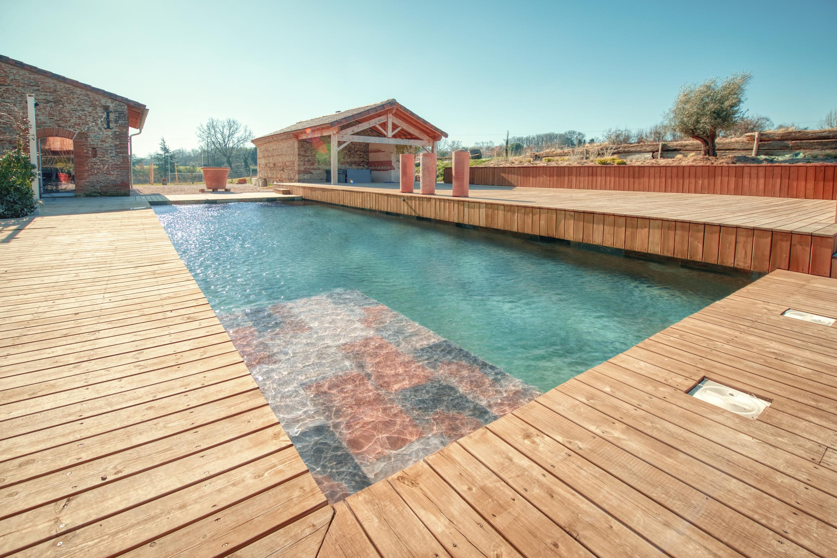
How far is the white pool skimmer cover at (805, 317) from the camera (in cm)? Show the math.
Endpoints: (784, 311), (833, 322)
Real size ≈ 32.9 cm
Size in pixels = sqrt((833 - 784)^2 + (322 - 311)^2) = 50 px
Focal length ≈ 430 px
Depth = focal length * real size / size in pixels = 430 * 32.9 / 50 = 282.9 cm
